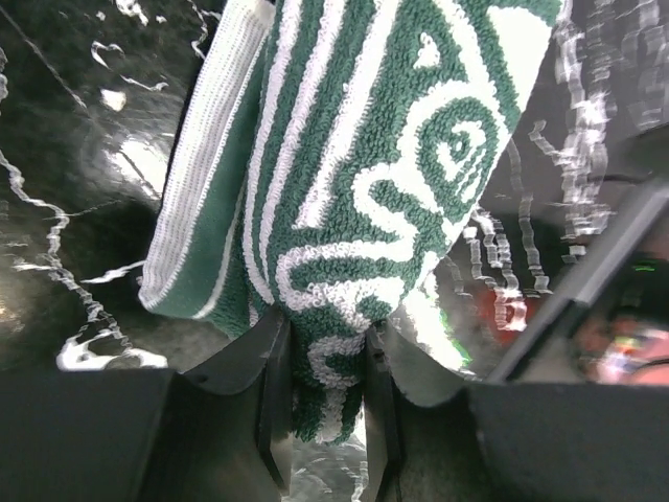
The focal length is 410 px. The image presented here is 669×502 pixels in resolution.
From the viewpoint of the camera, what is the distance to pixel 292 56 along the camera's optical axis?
117 mm

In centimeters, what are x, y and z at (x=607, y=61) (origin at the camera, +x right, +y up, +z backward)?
(18.9, 13.5, -28.1)

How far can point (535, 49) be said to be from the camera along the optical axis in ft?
0.379

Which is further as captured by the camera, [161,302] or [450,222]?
[161,302]

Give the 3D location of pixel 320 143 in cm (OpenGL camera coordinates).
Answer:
(-0.4, 3.0, -11.0)

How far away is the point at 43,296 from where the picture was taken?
0.133 m

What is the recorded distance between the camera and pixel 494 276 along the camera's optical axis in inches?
10.47

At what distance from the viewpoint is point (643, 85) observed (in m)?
0.316

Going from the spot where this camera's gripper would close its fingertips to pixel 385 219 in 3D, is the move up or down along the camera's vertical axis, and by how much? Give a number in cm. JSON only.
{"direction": "up", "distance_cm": 2.9}

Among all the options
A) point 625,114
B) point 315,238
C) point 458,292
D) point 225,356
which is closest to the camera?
point 225,356

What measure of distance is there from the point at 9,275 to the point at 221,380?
10.0 centimetres

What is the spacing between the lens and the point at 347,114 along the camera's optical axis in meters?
0.108

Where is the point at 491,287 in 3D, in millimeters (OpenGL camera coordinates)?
(102, -21, -266)

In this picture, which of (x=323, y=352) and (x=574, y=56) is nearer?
(x=323, y=352)

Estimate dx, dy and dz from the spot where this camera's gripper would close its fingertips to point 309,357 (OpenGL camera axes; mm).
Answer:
(-6, -10, 32)

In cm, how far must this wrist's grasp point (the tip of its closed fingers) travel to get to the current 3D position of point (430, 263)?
4.3

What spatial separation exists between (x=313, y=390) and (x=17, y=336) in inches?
3.91

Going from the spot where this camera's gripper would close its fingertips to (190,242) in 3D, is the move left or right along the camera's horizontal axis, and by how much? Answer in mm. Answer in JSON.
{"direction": "left", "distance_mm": 52}

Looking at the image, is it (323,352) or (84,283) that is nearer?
(323,352)

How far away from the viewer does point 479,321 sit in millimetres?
267

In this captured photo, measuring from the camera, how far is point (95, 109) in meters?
0.130

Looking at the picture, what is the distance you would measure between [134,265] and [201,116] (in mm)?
59

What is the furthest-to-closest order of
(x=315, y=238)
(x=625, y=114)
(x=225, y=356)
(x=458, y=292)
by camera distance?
(x=625, y=114), (x=458, y=292), (x=315, y=238), (x=225, y=356)

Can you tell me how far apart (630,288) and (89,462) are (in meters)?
0.428

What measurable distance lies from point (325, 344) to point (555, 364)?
293 millimetres

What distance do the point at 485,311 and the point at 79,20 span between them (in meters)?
0.253

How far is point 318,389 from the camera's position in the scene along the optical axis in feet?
0.391
